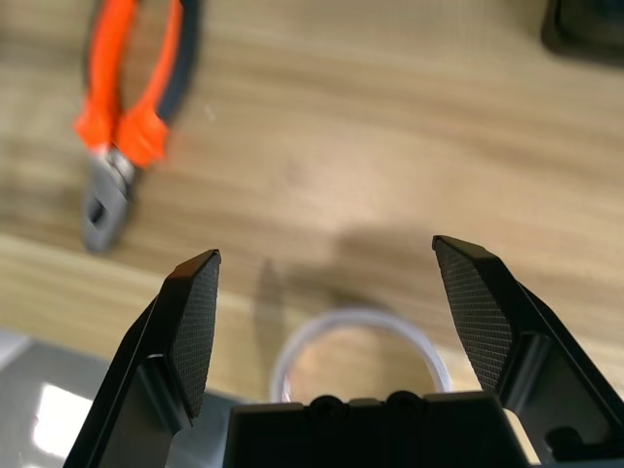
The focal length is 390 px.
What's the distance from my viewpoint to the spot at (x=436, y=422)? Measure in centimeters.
About 6.1 cm from the camera.
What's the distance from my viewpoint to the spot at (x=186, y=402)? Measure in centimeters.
About 9.0 cm from the camera.
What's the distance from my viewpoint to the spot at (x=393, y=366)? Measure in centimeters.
About 20.4 cm from the camera.
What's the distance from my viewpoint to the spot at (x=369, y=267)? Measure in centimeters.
About 20.7 cm from the camera.
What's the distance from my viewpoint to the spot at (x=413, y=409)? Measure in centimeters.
About 6.3 cm from the camera.
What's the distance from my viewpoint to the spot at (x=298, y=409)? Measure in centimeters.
About 6.5 cm from the camera.
